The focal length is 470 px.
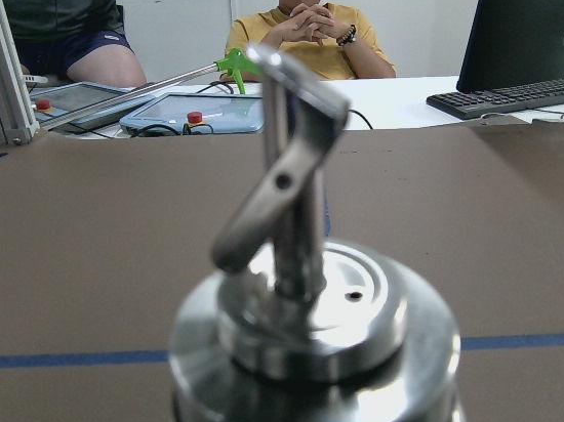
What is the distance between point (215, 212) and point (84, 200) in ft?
0.472

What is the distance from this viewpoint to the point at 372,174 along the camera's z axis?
52.8 cm

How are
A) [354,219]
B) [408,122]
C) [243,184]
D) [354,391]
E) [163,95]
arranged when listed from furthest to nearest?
1. [163,95]
2. [408,122]
3. [243,184]
4. [354,219]
5. [354,391]

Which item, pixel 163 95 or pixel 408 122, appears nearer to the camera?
pixel 408 122

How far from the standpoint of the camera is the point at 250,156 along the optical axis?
1.930ft

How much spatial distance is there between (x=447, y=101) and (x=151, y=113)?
643mm

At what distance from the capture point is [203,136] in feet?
2.144

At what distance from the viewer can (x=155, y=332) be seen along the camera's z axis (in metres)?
0.323

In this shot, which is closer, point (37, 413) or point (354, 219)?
point (37, 413)

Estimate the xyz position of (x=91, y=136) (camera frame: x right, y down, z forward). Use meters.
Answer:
(-0.385, -0.151, 0.970)

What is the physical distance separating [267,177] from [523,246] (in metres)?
0.329

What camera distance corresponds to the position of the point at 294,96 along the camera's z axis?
14.1cm

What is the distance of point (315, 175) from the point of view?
5.60 inches

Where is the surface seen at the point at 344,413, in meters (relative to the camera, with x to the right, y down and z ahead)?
(0.018, 0.058, 0.136)

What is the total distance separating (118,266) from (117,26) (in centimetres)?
150.8

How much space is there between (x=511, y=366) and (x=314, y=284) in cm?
19.5

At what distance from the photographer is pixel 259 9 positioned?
93.20 inches

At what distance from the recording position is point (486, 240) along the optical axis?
0.404m

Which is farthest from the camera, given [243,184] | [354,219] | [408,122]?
[408,122]

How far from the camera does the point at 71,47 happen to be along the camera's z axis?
1533 mm

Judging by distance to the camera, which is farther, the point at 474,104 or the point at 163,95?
the point at 163,95

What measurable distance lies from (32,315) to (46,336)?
0.096 feet

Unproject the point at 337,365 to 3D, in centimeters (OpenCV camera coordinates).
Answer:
(1.6, 4.5, 13.9)
